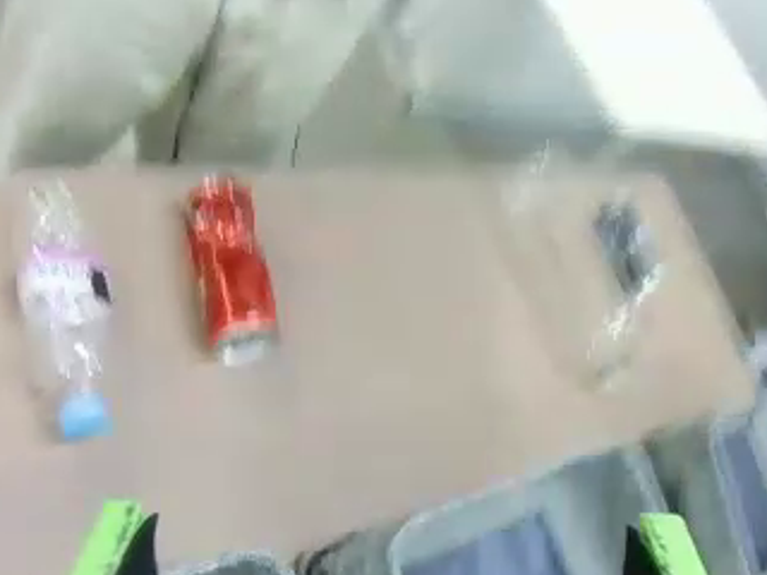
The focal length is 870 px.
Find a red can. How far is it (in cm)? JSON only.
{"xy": [240, 315], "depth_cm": 60.6}
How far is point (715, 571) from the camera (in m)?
0.740
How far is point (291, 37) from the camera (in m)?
0.817
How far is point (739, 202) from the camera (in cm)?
328.3
